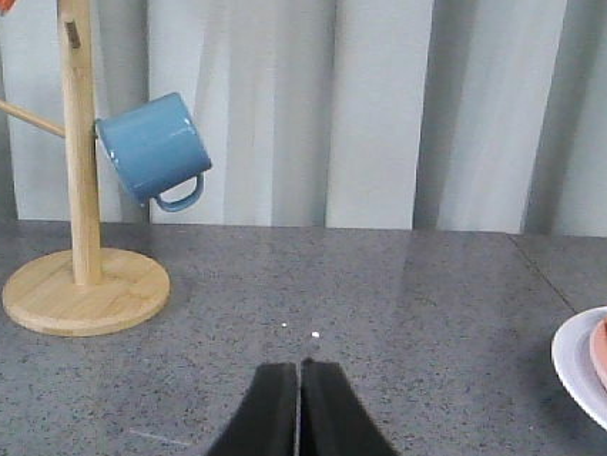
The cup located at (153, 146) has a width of 2.6 inches.
